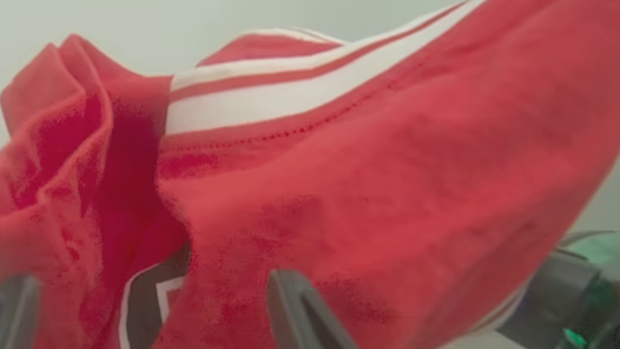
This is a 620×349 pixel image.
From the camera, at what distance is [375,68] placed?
150 mm

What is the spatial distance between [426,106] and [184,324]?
0.073 m

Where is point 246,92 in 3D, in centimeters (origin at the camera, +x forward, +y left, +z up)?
(15.0, 1.6, 2.1)

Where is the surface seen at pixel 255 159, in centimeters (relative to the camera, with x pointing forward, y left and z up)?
(14.1, 1.3, 0.3)

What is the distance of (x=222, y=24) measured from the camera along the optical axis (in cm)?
83.9

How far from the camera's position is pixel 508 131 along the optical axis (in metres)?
0.137

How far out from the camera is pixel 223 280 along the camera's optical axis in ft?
0.411

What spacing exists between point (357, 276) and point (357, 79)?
5.2 cm

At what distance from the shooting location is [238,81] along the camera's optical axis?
0.152 metres

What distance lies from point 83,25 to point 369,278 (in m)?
0.617

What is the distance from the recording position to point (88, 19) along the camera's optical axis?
646 millimetres

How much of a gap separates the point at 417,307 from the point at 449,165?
31mm

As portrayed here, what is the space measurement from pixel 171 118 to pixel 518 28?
0.083 metres

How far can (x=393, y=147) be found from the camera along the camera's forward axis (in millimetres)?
133

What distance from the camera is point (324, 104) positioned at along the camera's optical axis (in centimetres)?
14.7

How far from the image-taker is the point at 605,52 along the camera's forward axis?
0.142 metres

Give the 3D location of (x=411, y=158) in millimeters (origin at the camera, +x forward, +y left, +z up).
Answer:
(133, -21, 3)
